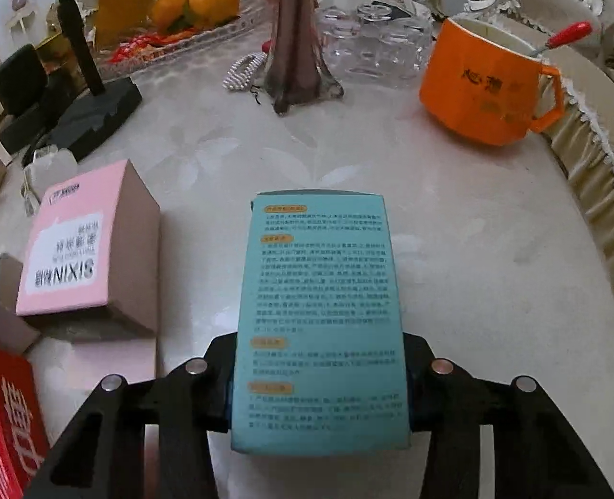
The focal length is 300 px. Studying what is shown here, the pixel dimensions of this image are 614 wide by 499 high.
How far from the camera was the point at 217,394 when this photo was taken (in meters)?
0.074

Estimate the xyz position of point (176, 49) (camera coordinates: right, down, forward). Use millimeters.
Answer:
(-152, -225, 252)

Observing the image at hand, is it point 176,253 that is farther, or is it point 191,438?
point 176,253

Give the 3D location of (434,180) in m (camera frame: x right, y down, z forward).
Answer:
(0.079, -0.043, 0.167)

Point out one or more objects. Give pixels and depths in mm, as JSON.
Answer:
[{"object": "fruit tray", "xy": [185, 23], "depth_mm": 290}, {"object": "marble worktop", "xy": [482, 257], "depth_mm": 140}, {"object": "pink box", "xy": [75, 248], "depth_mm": 97}, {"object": "orange mug", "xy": [482, 80], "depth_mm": 139}, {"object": "teal carton", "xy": [322, 319], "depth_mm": 82}]

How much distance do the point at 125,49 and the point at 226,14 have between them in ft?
0.499

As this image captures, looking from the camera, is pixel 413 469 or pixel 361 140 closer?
pixel 413 469

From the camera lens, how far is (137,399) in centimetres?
6.9

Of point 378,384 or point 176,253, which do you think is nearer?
point 378,384

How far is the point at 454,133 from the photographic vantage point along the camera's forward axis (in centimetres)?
19.3

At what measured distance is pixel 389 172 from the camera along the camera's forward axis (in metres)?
0.171

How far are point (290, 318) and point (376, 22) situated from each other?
0.972 ft

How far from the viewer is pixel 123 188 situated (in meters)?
0.114

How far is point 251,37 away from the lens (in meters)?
0.292

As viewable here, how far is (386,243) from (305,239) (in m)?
0.027

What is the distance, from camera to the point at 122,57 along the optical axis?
26.3cm

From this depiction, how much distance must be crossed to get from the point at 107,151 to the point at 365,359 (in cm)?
25.0

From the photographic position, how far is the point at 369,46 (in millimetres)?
219
